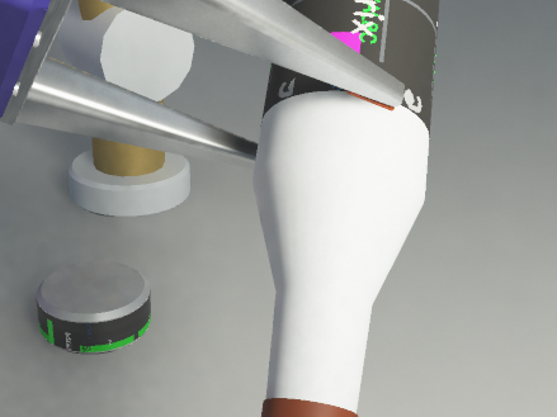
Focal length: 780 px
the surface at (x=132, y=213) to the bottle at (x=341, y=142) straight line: 52.4 cm
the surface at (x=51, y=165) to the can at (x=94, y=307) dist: 36.8 cm
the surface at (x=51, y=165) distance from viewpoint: 86.8 cm
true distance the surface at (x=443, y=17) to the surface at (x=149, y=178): 110.5 cm
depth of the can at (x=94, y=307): 54.4 cm
